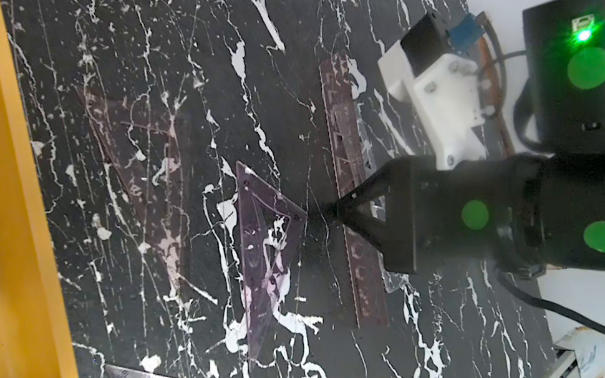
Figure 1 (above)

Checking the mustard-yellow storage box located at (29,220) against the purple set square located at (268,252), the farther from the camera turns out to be the purple set square.
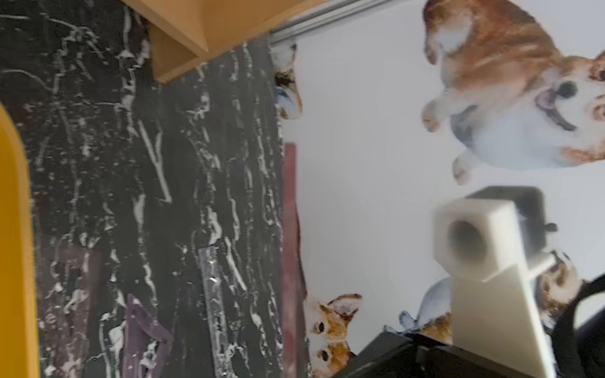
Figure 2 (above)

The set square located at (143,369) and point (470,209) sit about 29 cm from each other.
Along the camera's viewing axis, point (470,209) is 21 cm out.
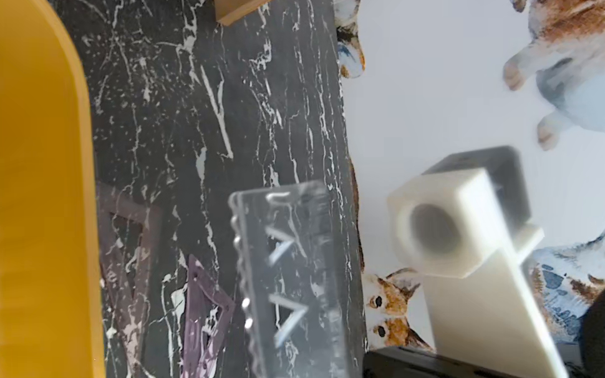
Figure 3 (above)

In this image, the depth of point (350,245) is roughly 64 cm.
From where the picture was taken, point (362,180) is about 73 cm away.
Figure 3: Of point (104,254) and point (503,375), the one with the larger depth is point (104,254).
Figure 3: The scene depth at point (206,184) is 35 cm.
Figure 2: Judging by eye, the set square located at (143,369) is 34 cm from the camera.
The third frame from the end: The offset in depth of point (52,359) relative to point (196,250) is -11 cm.
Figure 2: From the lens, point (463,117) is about 70 cm away.
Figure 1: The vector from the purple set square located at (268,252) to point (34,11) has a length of 19 cm.
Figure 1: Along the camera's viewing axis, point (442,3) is 53 cm out.
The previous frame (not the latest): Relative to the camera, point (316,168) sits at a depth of 78 cm.
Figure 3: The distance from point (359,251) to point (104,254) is 51 cm.
